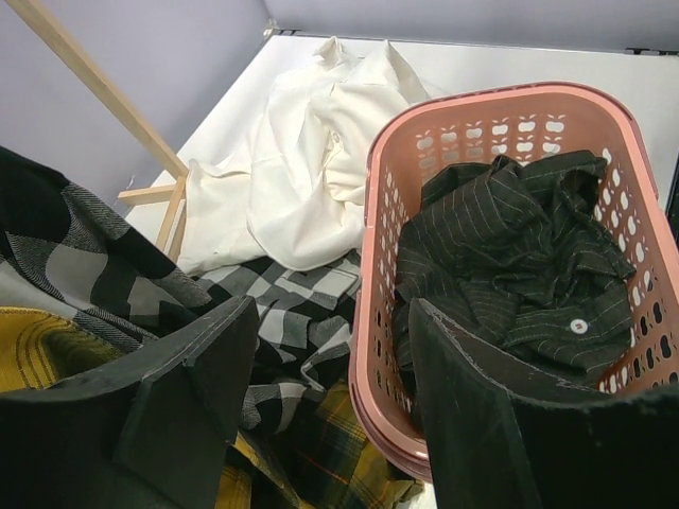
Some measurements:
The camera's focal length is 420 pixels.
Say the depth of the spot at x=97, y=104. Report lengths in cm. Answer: Around 62.3cm
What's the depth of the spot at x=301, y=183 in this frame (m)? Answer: Around 0.494m
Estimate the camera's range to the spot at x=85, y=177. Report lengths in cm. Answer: Around 64.0cm
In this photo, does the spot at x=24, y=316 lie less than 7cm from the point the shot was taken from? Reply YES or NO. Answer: NO
